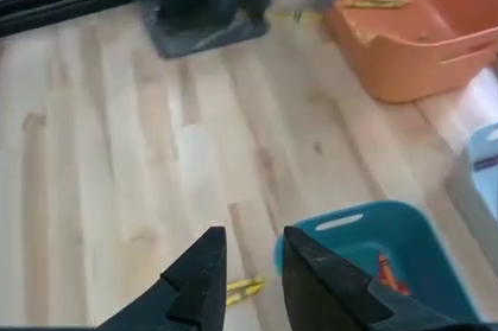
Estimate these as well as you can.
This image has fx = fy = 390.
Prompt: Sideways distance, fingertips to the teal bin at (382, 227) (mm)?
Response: Right by 148 mm.

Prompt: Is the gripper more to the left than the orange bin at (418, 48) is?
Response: Yes.

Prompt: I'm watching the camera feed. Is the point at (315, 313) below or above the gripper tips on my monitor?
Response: Below.

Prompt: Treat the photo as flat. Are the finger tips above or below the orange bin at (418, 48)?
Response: Below.

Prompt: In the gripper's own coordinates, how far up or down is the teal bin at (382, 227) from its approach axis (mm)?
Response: Down by 121 mm.

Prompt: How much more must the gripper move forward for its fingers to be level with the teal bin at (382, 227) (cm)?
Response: About 25.1 cm.

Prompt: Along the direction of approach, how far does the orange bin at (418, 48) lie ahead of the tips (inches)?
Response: About 12.5 in.

